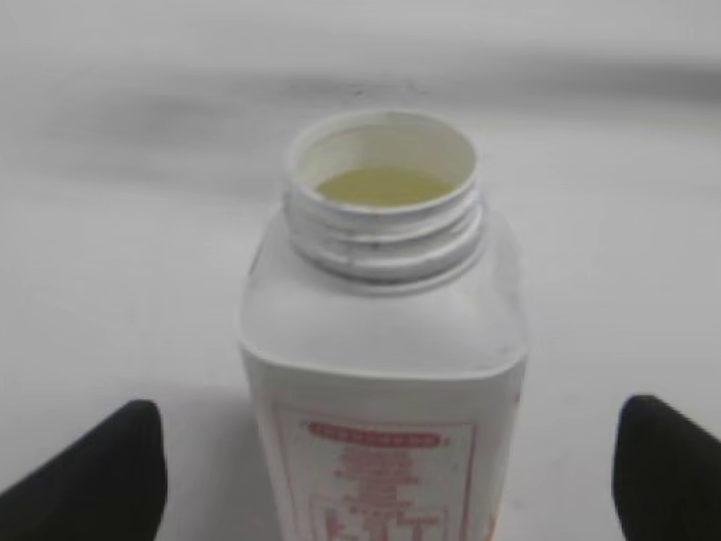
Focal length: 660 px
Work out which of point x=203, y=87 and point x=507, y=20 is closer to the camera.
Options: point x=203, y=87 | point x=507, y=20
point x=203, y=87
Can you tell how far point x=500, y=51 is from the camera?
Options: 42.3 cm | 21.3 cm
42.3 cm
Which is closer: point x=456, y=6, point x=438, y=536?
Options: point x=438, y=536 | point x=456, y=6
point x=438, y=536
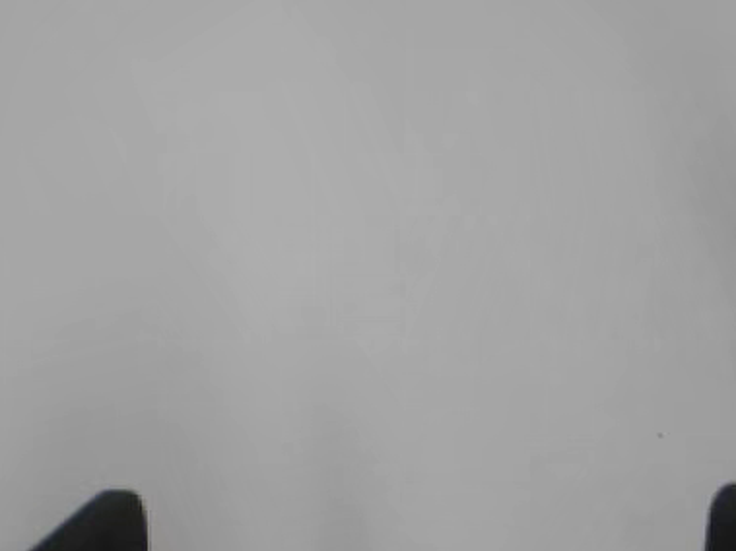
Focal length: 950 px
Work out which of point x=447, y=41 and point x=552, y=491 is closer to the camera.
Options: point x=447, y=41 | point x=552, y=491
point x=552, y=491
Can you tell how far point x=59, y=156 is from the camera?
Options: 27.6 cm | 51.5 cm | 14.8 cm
51.5 cm
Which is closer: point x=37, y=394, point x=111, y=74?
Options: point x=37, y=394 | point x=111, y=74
point x=37, y=394
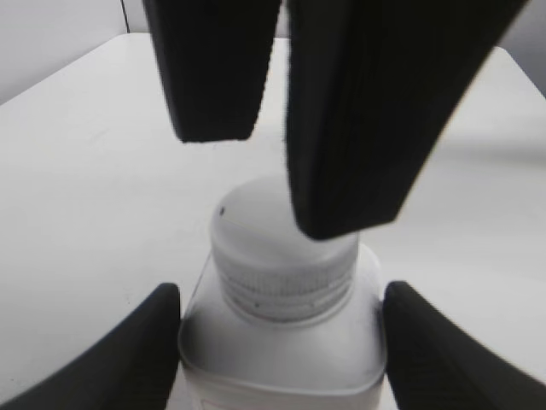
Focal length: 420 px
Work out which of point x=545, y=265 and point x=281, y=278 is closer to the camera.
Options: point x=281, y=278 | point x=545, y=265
point x=281, y=278
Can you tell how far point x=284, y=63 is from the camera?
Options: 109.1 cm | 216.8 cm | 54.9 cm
54.9 cm
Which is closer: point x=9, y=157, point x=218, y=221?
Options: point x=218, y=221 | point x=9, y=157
point x=218, y=221
